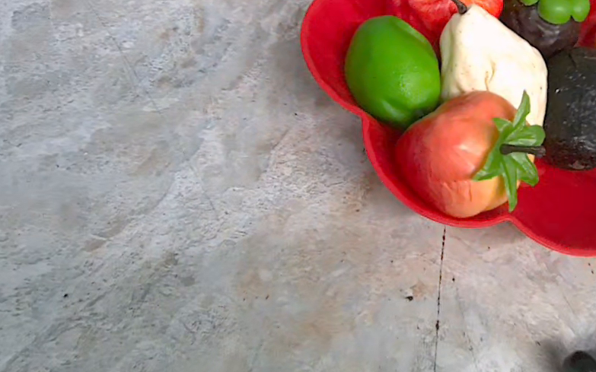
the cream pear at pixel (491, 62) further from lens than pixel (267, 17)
no
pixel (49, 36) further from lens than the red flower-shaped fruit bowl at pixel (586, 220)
yes
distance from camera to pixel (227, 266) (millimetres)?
approx. 278 mm
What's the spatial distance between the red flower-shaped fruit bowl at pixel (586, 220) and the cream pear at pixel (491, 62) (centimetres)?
approx. 9.4 cm
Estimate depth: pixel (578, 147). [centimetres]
approx. 26.0 cm
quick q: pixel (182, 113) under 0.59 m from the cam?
yes
